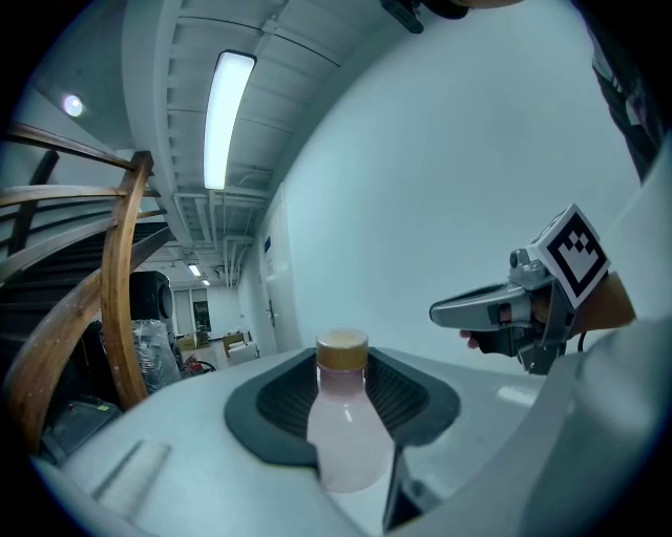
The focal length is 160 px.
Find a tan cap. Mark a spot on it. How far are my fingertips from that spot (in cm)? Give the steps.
Where the fingertips would meet: at (348, 343), depth ≈ 11.0 cm
Tan cap: at (342, 350), depth ≈ 8.2 cm
Ahead = object depth − fingertip depth = 8.2 − 11.0 = -2.8 cm
Right of the fingertips ≈ -0.5 cm
Down from the fingertips ≈ -0.9 cm
Total distance = √(ahead² + right² + down²) = √((-2.8)² + (-0.5)² + (-0.9)²) = 3.0 cm
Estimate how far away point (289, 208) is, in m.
1.16
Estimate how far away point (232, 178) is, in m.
1.46
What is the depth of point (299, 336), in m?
1.14
